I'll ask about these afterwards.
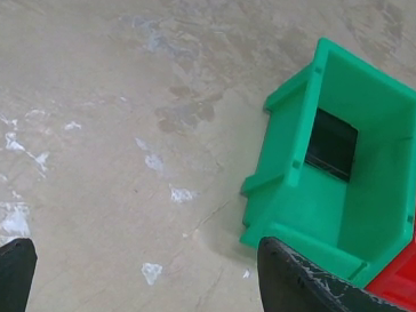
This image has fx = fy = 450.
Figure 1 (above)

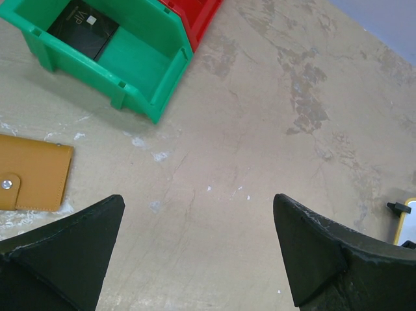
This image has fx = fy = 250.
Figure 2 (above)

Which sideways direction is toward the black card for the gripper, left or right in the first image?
Right.
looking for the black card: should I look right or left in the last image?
Left.
